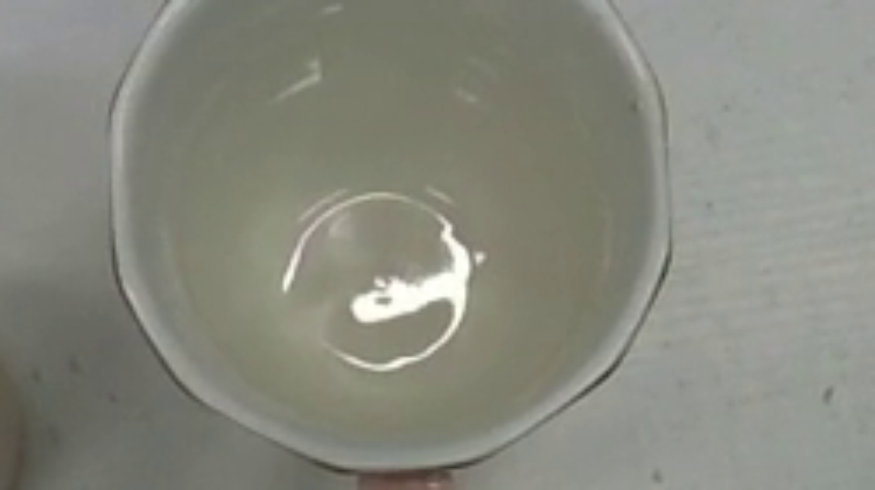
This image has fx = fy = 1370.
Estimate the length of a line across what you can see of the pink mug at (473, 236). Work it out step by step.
Real span ≈ 7.7 cm
Edge pixels: (207, 408), (666, 113)
Apparent span = √((666 - 207)² + (408 - 113)²) = 546 px
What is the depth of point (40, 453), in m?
0.298
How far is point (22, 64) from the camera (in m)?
0.302
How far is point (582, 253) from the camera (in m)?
0.216
